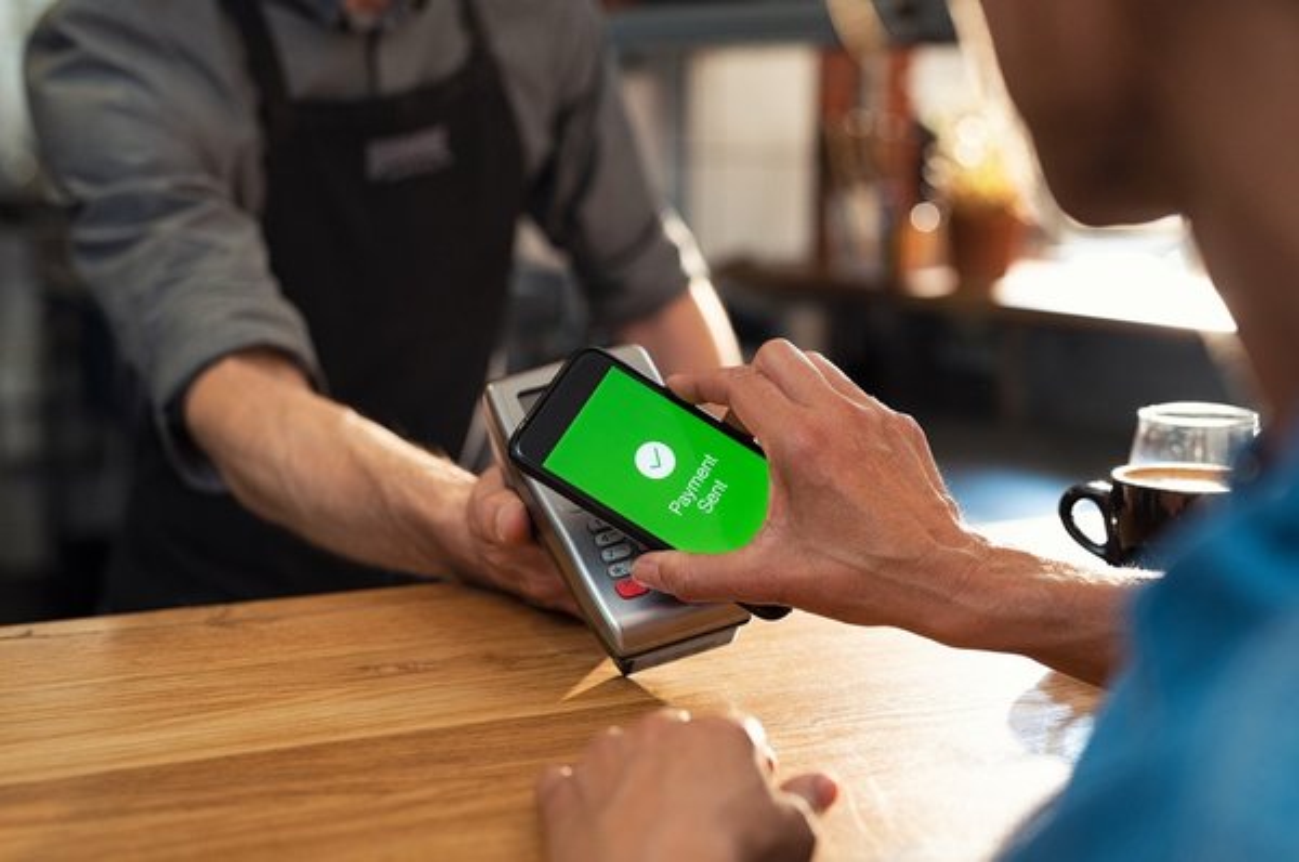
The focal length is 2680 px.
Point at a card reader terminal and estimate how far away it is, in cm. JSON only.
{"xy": [605, 549], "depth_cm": 129.0}
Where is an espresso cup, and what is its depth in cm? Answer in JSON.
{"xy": [1142, 505], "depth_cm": 135.1}
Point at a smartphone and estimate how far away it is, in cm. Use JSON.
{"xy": [644, 458], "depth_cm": 128.3}
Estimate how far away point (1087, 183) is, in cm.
103.5
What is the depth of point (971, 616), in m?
1.237
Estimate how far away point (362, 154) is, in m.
1.864
